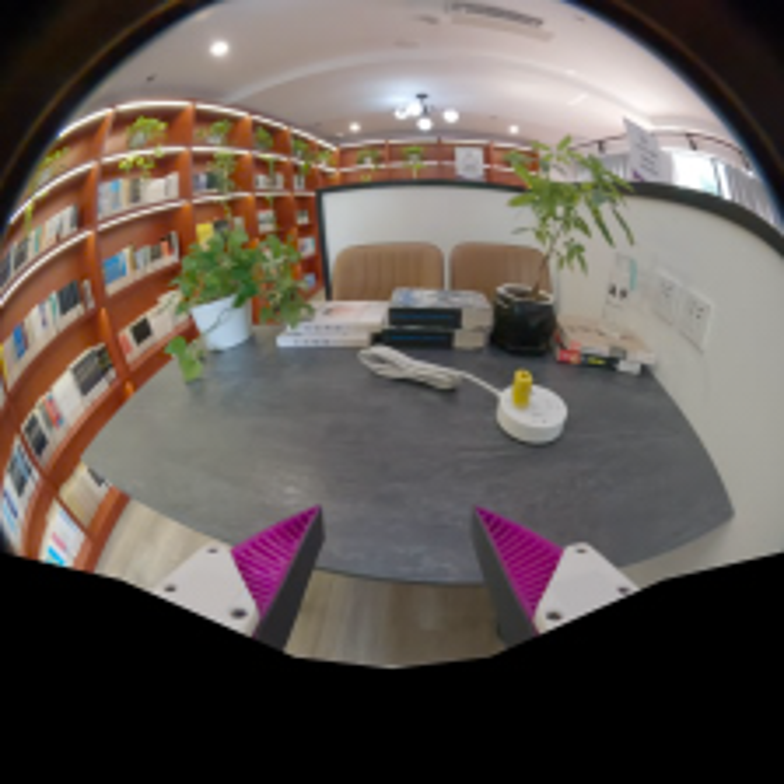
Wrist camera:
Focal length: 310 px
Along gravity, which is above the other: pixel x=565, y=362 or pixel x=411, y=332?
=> pixel x=411, y=332
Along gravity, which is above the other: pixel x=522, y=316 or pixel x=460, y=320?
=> pixel x=522, y=316
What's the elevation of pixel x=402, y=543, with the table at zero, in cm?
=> 0.0
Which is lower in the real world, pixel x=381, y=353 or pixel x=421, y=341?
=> pixel x=421, y=341
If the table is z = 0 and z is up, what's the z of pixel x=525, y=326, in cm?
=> 6.8
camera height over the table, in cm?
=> 27.9
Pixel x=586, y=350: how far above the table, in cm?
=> 3.5
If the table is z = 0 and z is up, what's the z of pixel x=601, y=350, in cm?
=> 4.0
